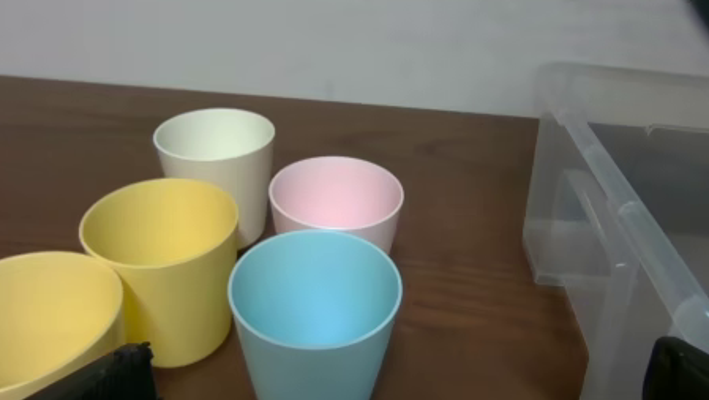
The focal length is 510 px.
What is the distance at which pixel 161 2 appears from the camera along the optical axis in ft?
1.837

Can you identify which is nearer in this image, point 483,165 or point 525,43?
point 483,165

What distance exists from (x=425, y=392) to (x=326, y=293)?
78 mm

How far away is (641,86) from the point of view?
0.343 meters

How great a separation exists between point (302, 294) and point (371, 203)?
103 millimetres

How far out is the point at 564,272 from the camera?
0.346 meters

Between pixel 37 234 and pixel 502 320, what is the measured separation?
0.334 metres

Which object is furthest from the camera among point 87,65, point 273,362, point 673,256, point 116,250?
point 87,65

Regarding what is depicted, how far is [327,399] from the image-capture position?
0.771 feet

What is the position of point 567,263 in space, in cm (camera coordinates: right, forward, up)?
(14.4, 33.7, -4.3)

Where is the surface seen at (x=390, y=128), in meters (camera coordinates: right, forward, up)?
(0.040, 0.556, 0.077)

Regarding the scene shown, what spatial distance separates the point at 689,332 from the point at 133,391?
161mm

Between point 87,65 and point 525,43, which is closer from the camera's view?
point 525,43

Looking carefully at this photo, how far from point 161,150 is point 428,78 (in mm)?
331

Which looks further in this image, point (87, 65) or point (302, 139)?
point (87, 65)

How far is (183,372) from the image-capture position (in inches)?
11.48

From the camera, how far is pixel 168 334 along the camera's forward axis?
28.0 cm

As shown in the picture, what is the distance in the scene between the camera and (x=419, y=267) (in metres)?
0.370

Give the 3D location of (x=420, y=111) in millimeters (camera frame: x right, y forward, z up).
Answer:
(78, 597, 104)

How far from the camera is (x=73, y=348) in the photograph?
0.270 m

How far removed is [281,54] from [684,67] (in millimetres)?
450

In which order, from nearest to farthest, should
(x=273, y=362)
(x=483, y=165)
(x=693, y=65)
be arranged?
1. (x=273, y=362)
2. (x=483, y=165)
3. (x=693, y=65)

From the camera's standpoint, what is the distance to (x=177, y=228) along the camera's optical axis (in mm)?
327
